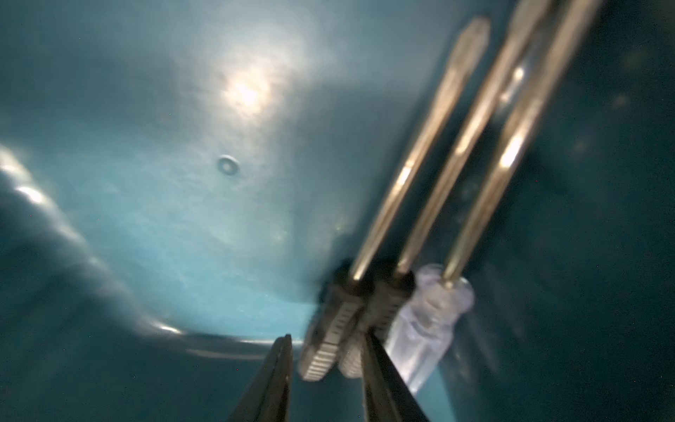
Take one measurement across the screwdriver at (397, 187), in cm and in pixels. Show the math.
True span ~ 14.7 cm
Edges: (305, 380), (480, 17)
Apparent span = sqrt((480 - 305)**2 + (380 - 17)**2) = 403 px
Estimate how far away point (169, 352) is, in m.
0.12
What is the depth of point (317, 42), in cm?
5.6
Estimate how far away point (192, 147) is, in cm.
7.2
